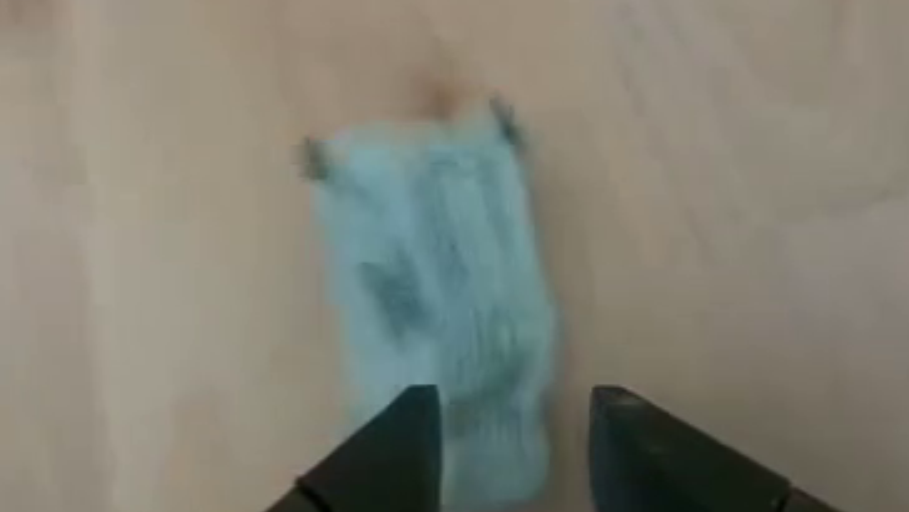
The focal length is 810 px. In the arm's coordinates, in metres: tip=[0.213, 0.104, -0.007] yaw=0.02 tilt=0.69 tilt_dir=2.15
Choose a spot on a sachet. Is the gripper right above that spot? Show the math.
Sachet: pixel (435, 300)
Going straight down, the gripper lands at: (519, 415)
Error right in the picture ≈ -0.013 m
Error up in the picture ≈ 0.017 m
Picture right, in the arm's axes = (cos(yaw), sin(yaw)) = (cos(0.02), sin(0.02)) = (1.000, 0.020)
Picture up, in the arm's axes = (-sin(yaw), cos(yaw)) = (-0.020, 1.000)
Move = error right × picture right + error up × picture up = -0.013 × (1.000, 0.020) + 0.017 × (-0.020, 1.000) = (-0.013, 0.017) m
Goal = tip + move = (0.213, 0.104) + (-0.013, 0.017) = (0.200, 0.121) m
Distance to move = √((-0.013)² + 0.017²) = 0.021 m
Lined up (within 0.02 m)? 0.021 ≥ 0.02, so no
